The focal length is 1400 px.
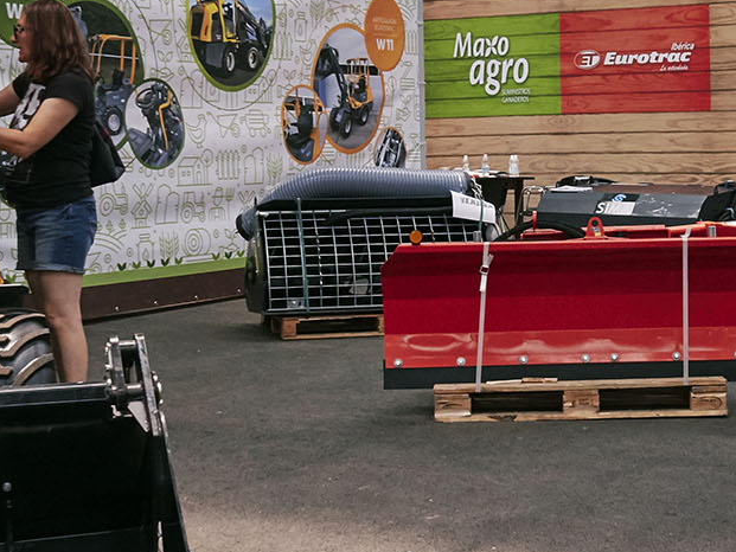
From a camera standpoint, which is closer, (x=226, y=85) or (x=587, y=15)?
(x=226, y=85)

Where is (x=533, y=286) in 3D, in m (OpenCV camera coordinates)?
(0.85, 0.05, 7.06)

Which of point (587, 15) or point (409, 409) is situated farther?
point (587, 15)

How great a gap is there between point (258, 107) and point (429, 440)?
6645 mm

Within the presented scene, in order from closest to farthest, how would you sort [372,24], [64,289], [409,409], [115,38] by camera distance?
[64,289] → [409,409] → [115,38] → [372,24]

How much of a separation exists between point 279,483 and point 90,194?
4.62 feet

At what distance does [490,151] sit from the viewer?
16.4 meters

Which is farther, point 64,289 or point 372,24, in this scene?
point 372,24

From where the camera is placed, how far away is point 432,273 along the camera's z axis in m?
7.02

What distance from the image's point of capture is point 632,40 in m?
15.3

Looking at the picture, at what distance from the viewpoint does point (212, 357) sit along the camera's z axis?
9415 millimetres

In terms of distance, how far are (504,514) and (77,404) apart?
1.79 metres

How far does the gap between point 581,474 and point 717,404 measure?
1402mm

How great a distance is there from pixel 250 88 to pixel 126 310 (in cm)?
234

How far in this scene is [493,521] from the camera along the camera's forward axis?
17.0ft

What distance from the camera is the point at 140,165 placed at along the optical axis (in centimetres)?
1166

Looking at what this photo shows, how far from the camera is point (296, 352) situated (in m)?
9.49

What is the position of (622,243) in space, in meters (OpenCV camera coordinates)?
(1.29, -0.16, 7.00)

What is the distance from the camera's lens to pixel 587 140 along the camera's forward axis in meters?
15.7

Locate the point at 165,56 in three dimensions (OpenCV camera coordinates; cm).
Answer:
(-163, -181, 1185)

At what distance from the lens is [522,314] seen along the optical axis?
7103 millimetres

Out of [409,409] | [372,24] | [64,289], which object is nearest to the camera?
[64,289]

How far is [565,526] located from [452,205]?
16.5ft
